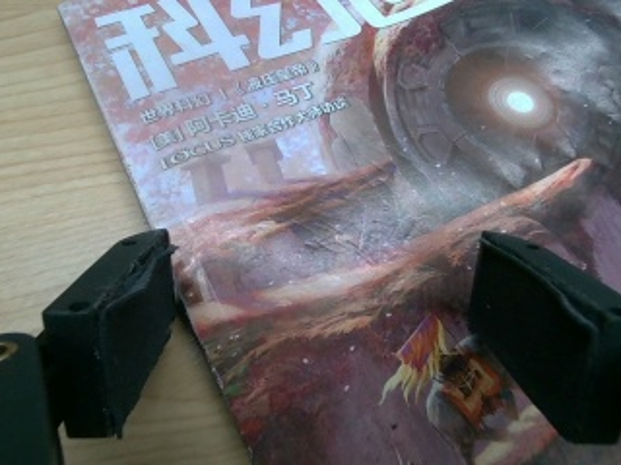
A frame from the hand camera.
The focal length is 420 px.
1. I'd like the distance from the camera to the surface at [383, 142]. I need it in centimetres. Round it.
Approximately 12 cm.
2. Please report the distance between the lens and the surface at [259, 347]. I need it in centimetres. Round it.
9 cm from the camera.
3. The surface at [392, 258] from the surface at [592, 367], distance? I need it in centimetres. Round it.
Around 4 cm.
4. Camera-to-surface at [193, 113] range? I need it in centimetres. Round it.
The surface at [193, 113] sits about 11 cm away.
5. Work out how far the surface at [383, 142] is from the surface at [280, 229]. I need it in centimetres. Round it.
4 cm or so.
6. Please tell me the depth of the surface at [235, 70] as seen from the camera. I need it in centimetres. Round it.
It's about 12 cm away.
